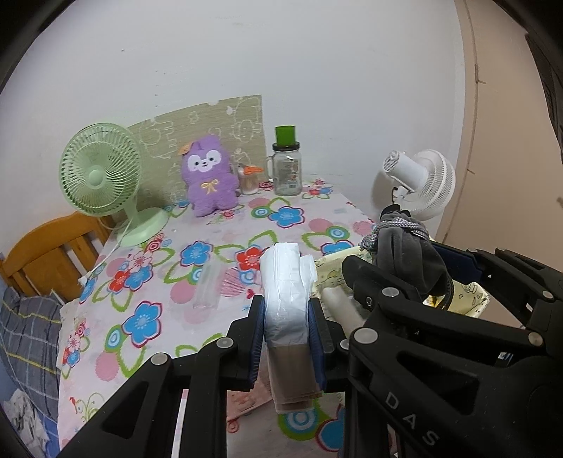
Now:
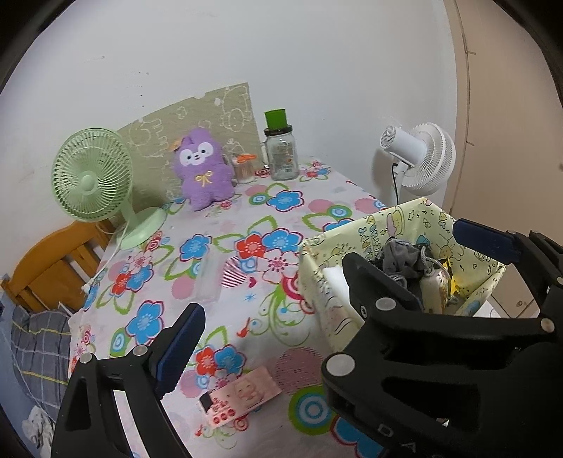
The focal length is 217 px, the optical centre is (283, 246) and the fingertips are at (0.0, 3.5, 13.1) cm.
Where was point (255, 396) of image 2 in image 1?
[247, 401]
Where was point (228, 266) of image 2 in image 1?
[228, 276]
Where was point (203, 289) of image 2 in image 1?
[203, 296]
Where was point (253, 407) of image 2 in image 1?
[245, 411]
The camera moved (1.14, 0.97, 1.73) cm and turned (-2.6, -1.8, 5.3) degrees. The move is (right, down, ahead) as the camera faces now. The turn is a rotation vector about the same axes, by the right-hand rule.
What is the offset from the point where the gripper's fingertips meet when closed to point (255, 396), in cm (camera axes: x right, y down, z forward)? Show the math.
In image 1: (247, 401)
Lens distortion: too large to triangulate
Estimated depth ≈ 18.7 cm
Right of the camera ≈ -3.0 cm
Down from the camera ≈ 15.8 cm
Offset = (right, down, depth) − fingertips = (-3.0, 15.8, 18.7) − (0.0, 3.5, 13.1) = (-3.0, 12.3, 5.6) cm
If I closed now, would that point be between the fingertips? no
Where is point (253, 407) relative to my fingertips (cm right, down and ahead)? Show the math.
In image 1: (245, 411)
Lens distortion: too large to triangulate
Estimated depth ≈ 17.8 cm
Right of the camera ≈ -3.1 cm
Down from the camera ≈ 16.7 cm
Offset = (right, down, depth) − fingertips = (-3.1, 16.7, 17.8) − (0.0, 3.5, 13.1) = (-3.1, 13.2, 4.7) cm
If I closed now, would that point be between the fingertips? no
